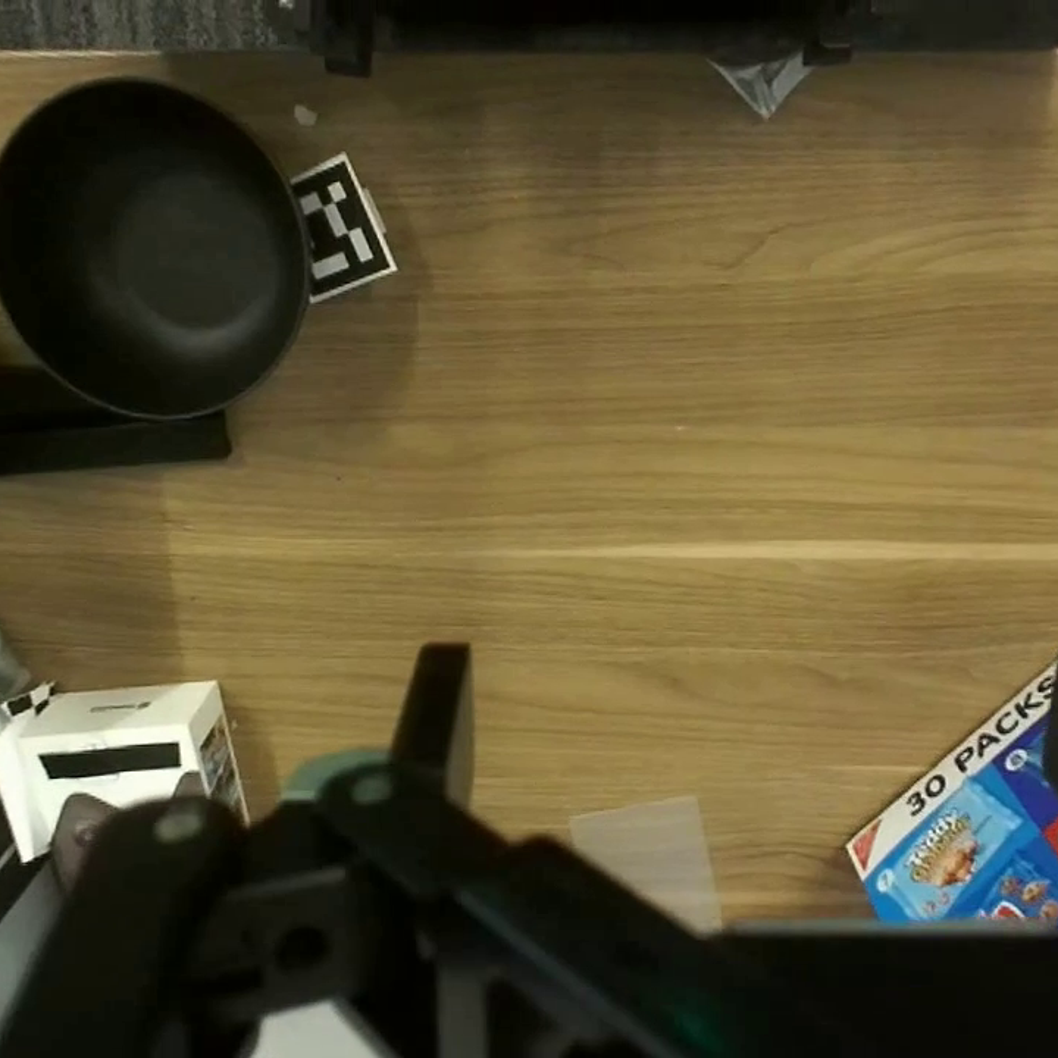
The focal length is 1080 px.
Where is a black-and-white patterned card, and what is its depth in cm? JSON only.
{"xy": [351, 254], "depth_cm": 61.2}
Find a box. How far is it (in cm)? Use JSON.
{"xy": [109, 747], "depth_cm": 67.9}
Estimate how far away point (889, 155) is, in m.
0.600
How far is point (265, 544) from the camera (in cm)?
69.5
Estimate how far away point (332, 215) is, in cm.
60.6
